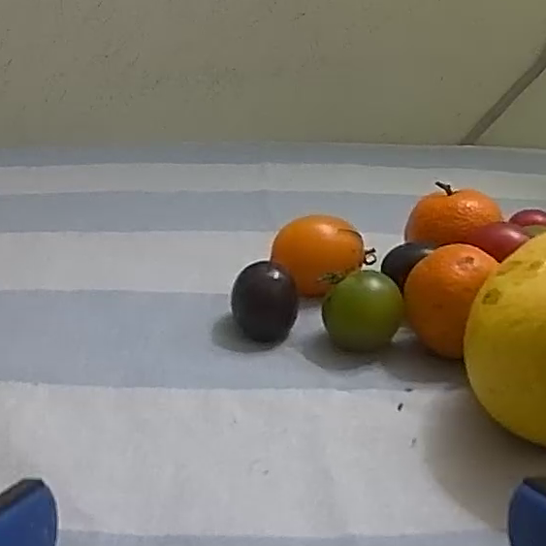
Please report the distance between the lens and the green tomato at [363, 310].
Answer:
approx. 24.0 centimeters
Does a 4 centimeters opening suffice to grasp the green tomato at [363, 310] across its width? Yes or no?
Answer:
yes
